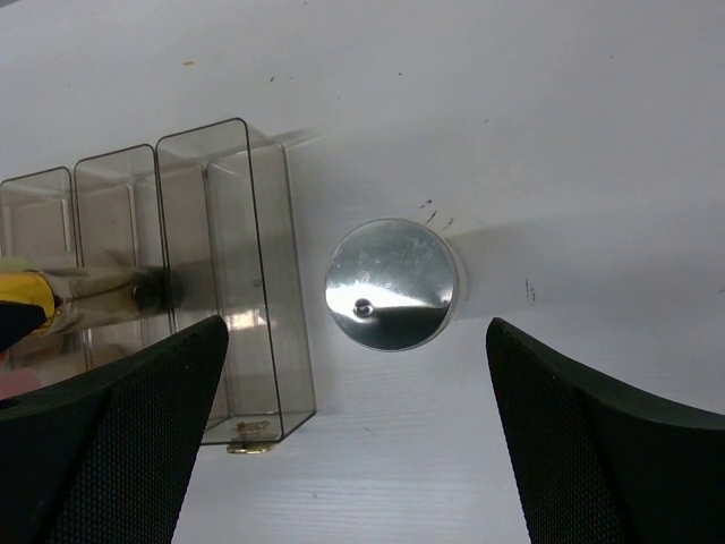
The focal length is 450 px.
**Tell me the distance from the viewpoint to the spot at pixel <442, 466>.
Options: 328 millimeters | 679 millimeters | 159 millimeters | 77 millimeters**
328 millimeters

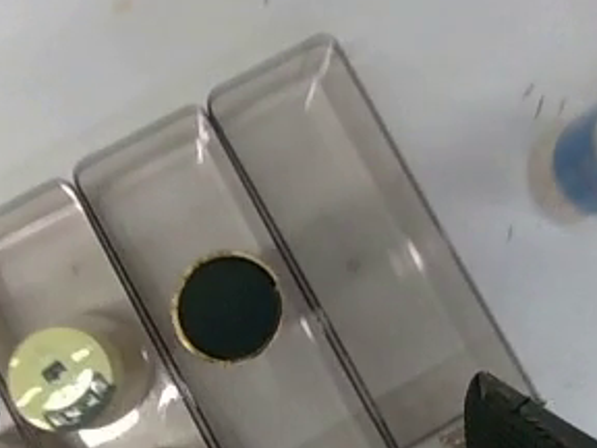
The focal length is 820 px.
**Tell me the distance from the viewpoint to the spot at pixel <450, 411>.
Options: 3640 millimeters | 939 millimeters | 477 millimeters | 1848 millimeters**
477 millimeters

